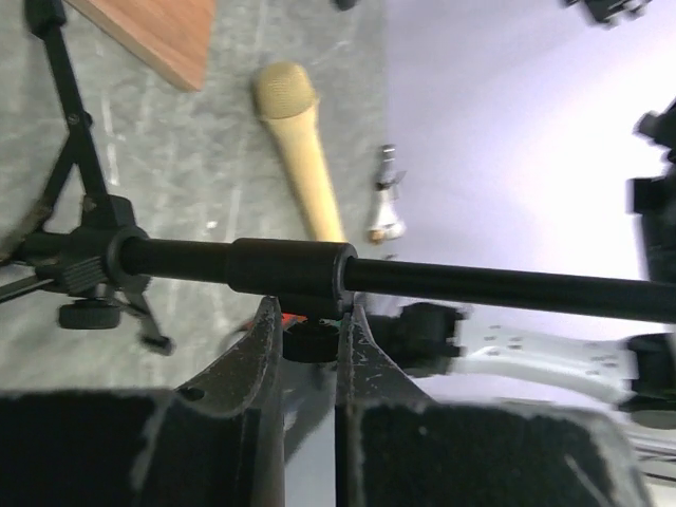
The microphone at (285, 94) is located 26.0 centimetres from the end effector's fingertips.
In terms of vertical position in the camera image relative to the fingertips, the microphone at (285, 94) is further up.
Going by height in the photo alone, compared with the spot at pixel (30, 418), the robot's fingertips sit higher.
